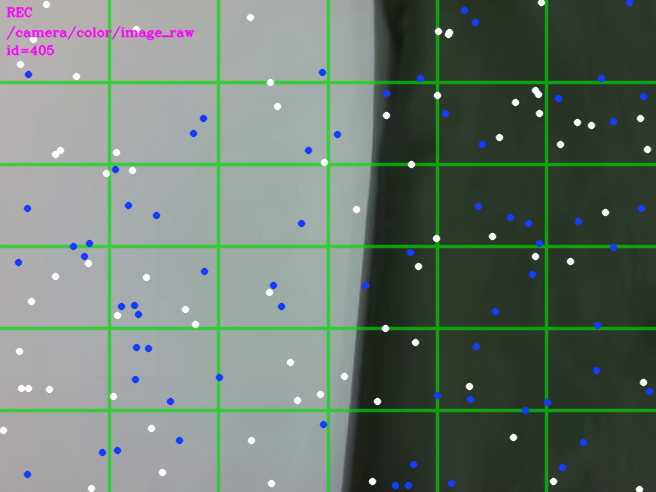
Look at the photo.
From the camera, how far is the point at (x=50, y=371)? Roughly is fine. 16 centimeters from the camera.
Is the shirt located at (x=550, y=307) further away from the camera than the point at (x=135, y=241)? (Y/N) Y.
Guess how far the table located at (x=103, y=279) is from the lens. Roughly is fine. 17 centimeters from the camera.
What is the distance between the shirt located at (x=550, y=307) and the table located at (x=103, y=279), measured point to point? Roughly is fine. It's about 17 centimeters.
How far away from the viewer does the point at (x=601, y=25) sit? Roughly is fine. I'd say 36 centimeters.
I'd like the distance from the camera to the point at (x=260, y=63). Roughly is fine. I'd say 22 centimeters.
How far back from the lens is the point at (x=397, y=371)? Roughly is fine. It's about 23 centimeters away.
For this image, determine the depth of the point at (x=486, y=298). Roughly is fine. Roughly 26 centimeters from the viewpoint.
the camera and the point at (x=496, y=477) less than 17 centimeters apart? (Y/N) N.
